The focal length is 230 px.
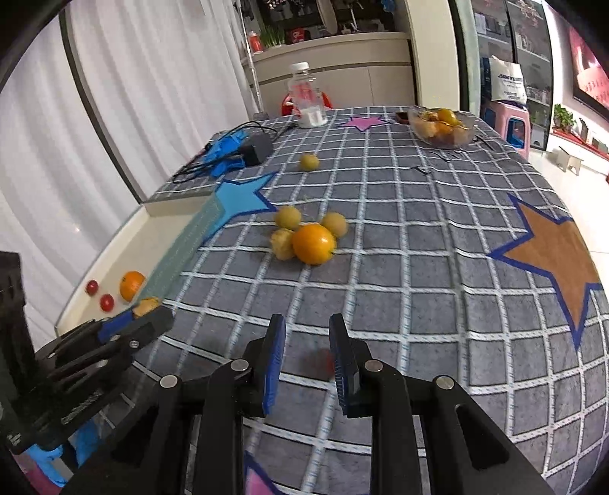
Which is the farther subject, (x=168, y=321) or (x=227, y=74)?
(x=227, y=74)

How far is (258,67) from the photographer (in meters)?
1.177

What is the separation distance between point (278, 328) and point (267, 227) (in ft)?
0.562

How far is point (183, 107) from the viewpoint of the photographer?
796mm

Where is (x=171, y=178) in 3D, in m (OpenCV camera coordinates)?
(-0.333, -0.200, 0.482)

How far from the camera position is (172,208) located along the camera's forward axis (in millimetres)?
337

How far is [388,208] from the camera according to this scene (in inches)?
9.31

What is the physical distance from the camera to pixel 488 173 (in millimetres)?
242

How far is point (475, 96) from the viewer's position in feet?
2.972

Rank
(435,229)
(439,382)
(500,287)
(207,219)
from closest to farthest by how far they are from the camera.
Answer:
(439,382) → (500,287) → (435,229) → (207,219)

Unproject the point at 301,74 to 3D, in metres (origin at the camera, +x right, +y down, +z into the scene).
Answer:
(-0.012, -0.410, 0.399)

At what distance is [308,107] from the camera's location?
1.462 ft

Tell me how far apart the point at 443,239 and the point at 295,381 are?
0.573 feet

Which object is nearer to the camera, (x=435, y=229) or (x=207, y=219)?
(x=435, y=229)

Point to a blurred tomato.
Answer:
[331,366]

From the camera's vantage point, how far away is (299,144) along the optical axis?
41.4 cm

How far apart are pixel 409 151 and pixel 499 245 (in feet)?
0.703

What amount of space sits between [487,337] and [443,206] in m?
0.148
